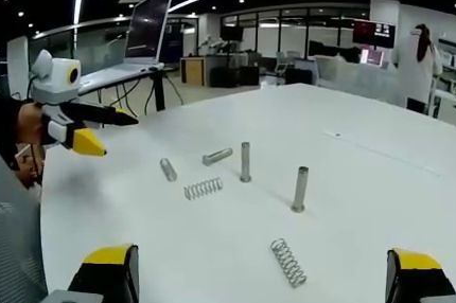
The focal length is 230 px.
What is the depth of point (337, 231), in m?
0.23
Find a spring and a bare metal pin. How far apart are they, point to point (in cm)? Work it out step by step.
Spring: pixel (208, 186), depth ~ 30.9 cm
Bare metal pin: pixel (245, 176), depth ~ 32.1 cm
Gap in the image plane ~ 5.4 cm
Depth gap = 32.1 - 30.9 = 1.2 cm
Straight-line distance = sqrt(gap in the image plane**2 + depth gap**2) = sqrt(5.4**2 + 1.2**2) = 5.5 cm
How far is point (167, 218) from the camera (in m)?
0.25
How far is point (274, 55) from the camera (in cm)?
604.5
